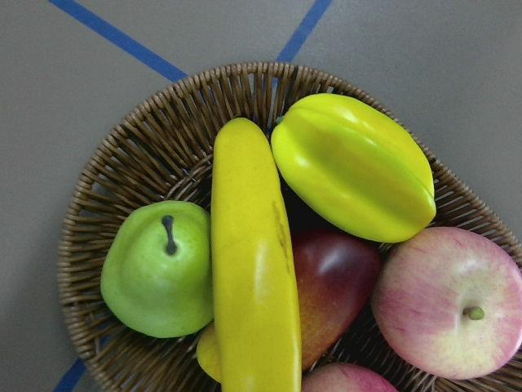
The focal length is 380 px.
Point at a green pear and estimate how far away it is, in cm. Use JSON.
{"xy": [157, 273], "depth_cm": 17.6}
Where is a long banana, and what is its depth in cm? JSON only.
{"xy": [256, 305], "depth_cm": 15.9}
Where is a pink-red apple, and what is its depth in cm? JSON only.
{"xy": [446, 300], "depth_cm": 18.7}
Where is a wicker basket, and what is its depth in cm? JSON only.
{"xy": [152, 158], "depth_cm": 23.3}
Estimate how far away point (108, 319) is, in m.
0.213
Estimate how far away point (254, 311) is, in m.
0.159
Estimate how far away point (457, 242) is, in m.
0.197
